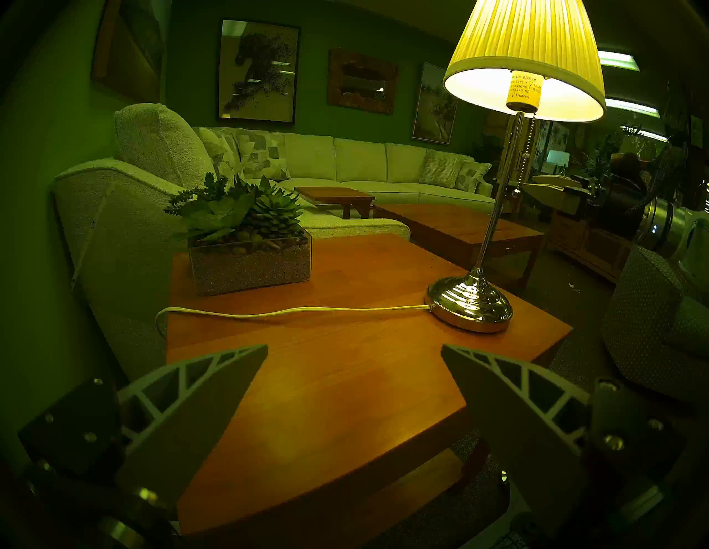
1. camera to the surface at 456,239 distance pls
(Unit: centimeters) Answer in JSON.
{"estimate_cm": 145.2}
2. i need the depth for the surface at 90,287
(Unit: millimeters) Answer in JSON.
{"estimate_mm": 541}
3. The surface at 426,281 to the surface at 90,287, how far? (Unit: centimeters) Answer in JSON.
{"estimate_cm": 78.4}
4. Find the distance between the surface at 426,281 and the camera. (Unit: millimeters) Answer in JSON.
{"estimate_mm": 553}
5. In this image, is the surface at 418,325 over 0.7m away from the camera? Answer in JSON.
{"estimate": false}
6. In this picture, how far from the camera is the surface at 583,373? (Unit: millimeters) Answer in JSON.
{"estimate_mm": 1327}
